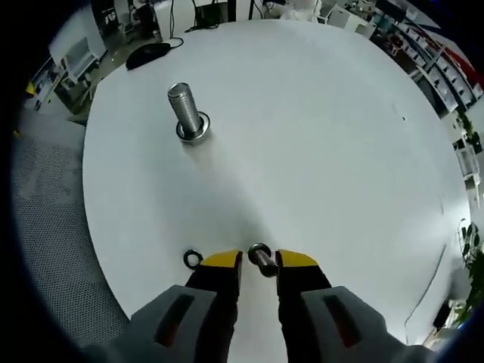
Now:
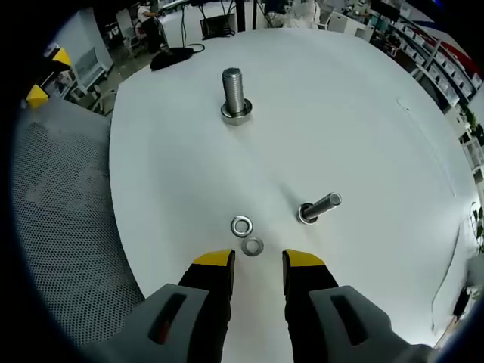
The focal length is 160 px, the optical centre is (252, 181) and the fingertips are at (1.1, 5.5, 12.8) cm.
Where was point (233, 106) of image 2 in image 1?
[187, 125]
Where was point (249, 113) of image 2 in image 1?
[207, 131]
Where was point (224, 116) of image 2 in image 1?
[179, 136]
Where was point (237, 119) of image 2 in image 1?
[192, 140]
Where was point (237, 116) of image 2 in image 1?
[192, 137]
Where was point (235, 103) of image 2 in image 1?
[189, 123]
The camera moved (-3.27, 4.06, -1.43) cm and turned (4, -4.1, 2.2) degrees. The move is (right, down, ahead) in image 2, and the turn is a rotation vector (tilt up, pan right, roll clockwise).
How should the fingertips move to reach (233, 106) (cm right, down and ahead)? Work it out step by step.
In image 1: (187, 125)
Lens distortion: small
Without the rotation = (187, 125) rotated by (-4, 4.1, -2.2) degrees = (199, 141)
Parallax in y = 141 - 106 = 35 px
Pixels from centre = 141 - 181 = -40 px
Depth = (focal length * move down - pixels from centre * move ahead) / parallax = (160 * 4.06 - (-40) * (-1.43)) / 35 = (649.6 - 57.2) / 35 = 592.4 / 35 = 16.9 cm
Right of the camera: about -2.2 cm
Down from the camera: about -8.7 cm
From the fingertips = (right, down, depth) - fingertips = (-2.2, -8.7, 16.9) - (1.1, 5.5, 12.8) = (-3.3, -14.2, 4.1) cm
Between the fingers? no
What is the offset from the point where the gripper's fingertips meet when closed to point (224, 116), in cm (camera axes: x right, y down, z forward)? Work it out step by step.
In image 1: (179, 136)
Lens distortion: small
Without the rotation = (179, 136) rotated by (-4, 4.1, -2.2) degrees = (192, 151)
Parallax in y = 151 - 116 = 35 px
Pixels from centre = 151 - 181 = -30 px
Depth = (focal length * move down - pixels from centre * move ahead) / parallax = (160 * 4.06 - (-30) * (-1.43)) / 35 = (649.6 - 42.9) / 35 = 606.7 / 35 = 17.3 cm
Right of the camera: about -3.3 cm
Down from the camera: about -7.5 cm
From the fingertips = (right, down, depth) - fingertips = (-3.3, -7.5, 17.3) - (1.1, 5.5, 12.8) = (-4.4, -13.0, 4.5) cm
Between the fingers? no
